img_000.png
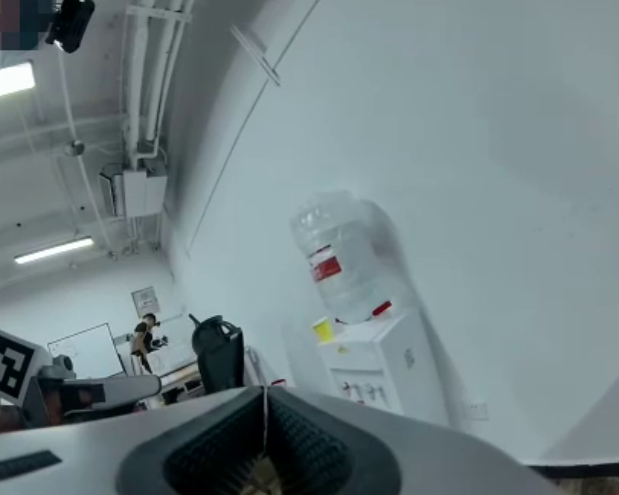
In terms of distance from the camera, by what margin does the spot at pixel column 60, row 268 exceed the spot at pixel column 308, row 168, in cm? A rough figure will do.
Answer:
163 cm
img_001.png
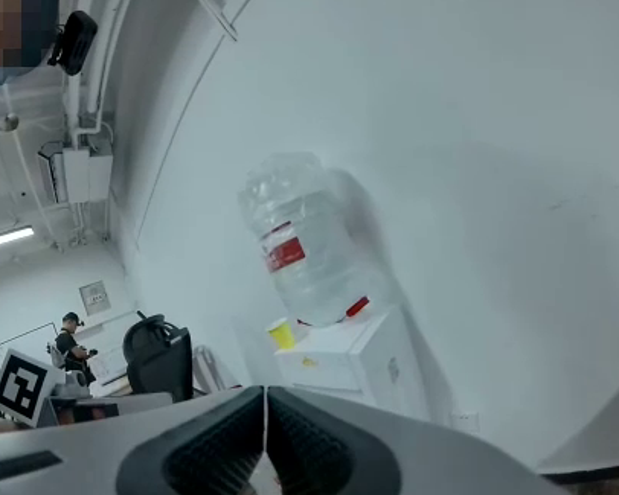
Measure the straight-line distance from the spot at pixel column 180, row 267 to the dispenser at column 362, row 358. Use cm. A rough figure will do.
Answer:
166 cm
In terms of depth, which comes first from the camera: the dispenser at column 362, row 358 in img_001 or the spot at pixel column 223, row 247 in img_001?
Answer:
the dispenser at column 362, row 358 in img_001
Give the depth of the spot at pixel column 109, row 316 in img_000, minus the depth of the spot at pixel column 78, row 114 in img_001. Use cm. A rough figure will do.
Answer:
191 cm
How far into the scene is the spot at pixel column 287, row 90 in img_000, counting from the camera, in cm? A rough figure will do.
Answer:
105 cm
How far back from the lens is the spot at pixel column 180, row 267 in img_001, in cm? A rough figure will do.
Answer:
165 cm
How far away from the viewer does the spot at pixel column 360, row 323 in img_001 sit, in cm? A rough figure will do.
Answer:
57 cm
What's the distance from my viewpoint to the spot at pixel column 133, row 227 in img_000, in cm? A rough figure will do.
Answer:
321 cm
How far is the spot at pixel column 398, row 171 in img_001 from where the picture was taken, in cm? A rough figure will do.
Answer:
61 cm
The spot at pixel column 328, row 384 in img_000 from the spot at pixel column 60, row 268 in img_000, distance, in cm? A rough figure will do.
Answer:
491 cm
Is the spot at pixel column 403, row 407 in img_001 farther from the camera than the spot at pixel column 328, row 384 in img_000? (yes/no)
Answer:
no
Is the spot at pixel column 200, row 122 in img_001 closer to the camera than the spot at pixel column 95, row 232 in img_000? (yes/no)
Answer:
yes
